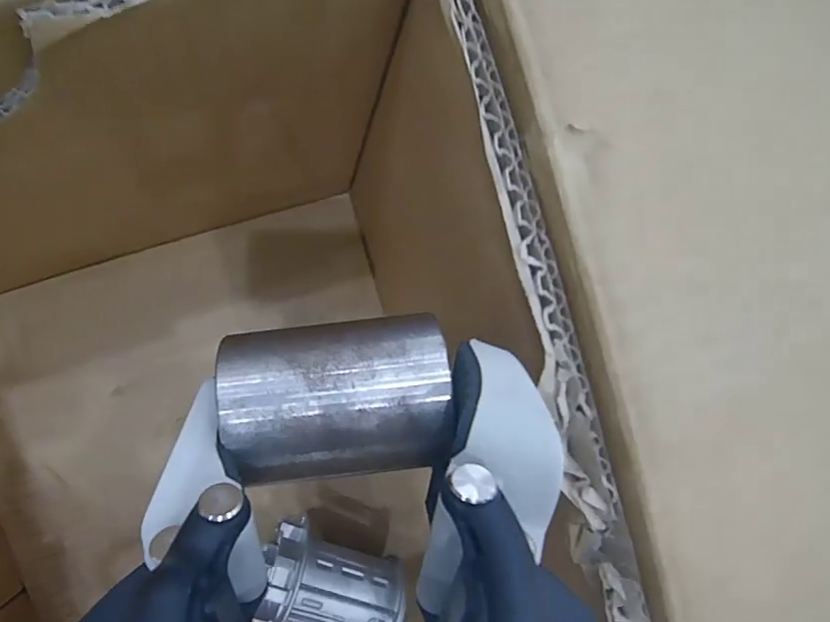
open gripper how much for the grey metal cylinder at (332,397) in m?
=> About 0.034 metres.
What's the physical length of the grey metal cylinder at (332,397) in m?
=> close to 0.050 metres
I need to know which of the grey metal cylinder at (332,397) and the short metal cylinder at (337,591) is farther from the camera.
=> The more distant is the short metal cylinder.
